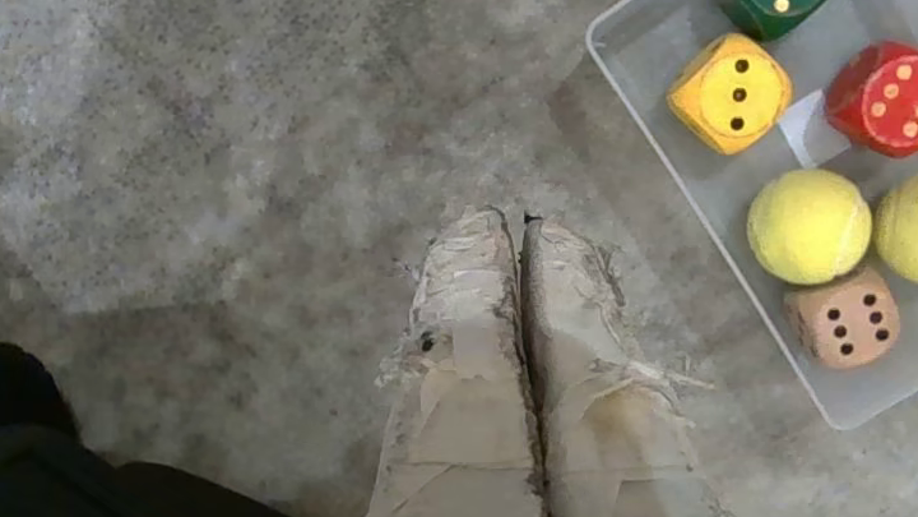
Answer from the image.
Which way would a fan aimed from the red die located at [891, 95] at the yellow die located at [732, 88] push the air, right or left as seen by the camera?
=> left
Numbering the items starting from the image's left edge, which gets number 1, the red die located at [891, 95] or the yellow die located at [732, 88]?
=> the yellow die
